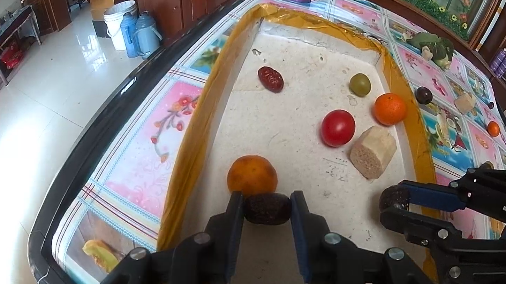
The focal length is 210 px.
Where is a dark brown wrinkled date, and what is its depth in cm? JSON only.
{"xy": [267, 211], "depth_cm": 11.1}
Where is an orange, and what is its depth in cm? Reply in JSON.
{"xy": [253, 176], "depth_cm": 12.4}
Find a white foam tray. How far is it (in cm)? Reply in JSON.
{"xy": [196, 125], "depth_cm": 12.2}
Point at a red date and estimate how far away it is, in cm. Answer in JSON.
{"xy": [270, 79], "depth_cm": 19.7}
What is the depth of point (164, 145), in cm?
16.0
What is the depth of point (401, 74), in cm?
20.6
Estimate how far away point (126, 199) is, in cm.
12.9
